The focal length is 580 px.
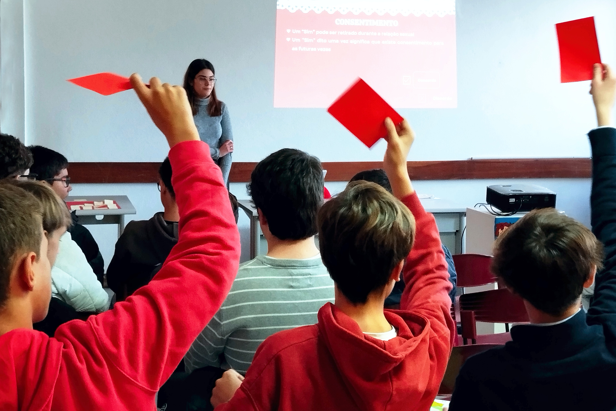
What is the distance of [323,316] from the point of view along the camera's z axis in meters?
0.90

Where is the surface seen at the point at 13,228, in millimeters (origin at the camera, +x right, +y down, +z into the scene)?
(-375, 29, 734)

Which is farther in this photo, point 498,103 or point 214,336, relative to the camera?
point 498,103

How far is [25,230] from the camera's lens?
74 centimetres

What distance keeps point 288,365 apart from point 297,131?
3.89m

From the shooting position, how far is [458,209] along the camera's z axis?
4.09m

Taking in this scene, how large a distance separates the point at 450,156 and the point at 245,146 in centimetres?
176

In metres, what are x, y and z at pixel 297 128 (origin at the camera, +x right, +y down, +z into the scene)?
(-0.08, -0.62, 4.67)

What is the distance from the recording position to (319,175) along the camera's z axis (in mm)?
1425

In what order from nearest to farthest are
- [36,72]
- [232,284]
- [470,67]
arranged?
[232,284]
[36,72]
[470,67]

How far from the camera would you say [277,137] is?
4648 millimetres

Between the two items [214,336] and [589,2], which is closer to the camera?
[214,336]

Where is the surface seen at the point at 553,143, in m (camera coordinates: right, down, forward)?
(2.18, -0.54, 5.10)

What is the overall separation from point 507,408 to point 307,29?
3989 mm

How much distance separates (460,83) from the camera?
16.0 feet

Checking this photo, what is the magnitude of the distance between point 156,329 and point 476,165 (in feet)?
15.0

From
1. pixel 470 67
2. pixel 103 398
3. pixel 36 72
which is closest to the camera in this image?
pixel 103 398

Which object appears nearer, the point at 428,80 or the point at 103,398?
the point at 103,398

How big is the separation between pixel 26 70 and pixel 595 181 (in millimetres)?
4038

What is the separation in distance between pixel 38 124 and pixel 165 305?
12.8ft

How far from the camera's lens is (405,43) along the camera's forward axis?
15.3 ft

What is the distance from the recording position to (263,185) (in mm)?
1396

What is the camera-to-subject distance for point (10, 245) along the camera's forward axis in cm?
73
